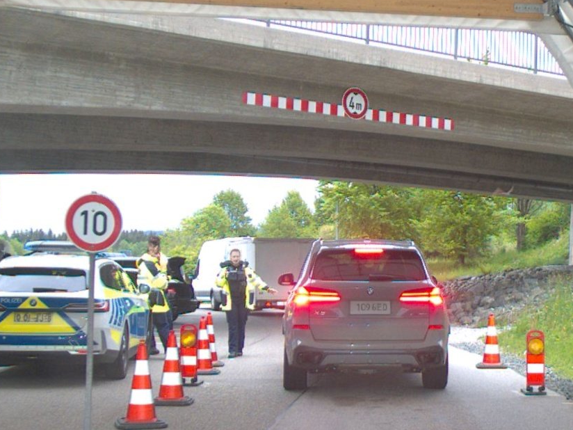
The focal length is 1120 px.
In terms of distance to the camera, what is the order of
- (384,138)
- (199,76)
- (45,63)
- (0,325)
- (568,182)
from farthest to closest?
(568,182) > (384,138) > (199,76) > (45,63) > (0,325)

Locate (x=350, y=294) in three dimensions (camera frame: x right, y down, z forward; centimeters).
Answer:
(71, 85, 1268)

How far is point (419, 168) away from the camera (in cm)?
4061

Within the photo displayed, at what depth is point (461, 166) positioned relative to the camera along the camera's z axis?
35.6 meters

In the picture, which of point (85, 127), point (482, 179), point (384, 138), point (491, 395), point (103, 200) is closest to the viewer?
point (103, 200)

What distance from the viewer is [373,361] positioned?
41.0 feet

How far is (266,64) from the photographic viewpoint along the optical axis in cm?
2591

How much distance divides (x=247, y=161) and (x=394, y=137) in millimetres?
5697

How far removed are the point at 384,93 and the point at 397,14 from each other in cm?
1398

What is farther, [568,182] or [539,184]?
[539,184]

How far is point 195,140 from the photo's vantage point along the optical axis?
103 ft

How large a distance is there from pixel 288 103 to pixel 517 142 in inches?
285

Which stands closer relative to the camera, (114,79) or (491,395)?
(491,395)

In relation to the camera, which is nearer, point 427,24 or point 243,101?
point 427,24

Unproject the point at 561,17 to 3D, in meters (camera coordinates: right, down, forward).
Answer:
(3.54, -2.45, 14.27)

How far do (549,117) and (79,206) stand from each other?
23930 mm

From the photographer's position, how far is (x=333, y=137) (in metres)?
33.4

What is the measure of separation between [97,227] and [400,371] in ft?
18.0

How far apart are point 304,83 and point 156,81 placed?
3.68 metres

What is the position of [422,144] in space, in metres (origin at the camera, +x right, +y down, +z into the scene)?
(4.21, -2.10, 34.86)

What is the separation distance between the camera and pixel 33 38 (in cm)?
2398

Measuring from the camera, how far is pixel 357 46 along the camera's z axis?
2549cm

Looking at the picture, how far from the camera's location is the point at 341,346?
12535 mm
